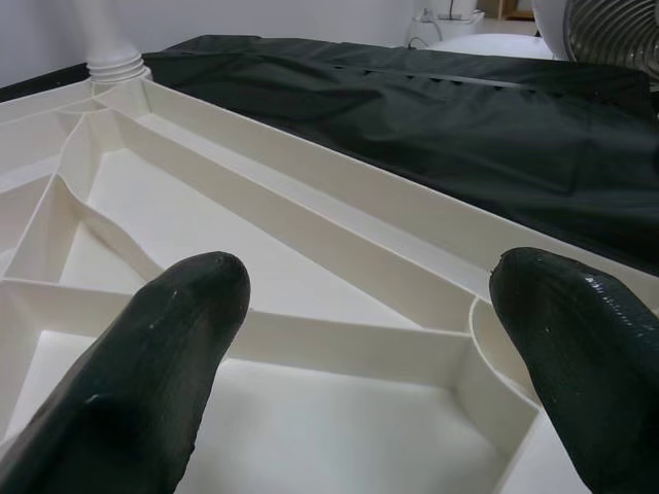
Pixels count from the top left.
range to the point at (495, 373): 13.5 cm
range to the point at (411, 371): 14.8 cm
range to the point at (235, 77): 45.0 cm
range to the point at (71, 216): 22.9 cm
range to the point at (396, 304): 18.3 cm
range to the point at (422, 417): 14.0 cm
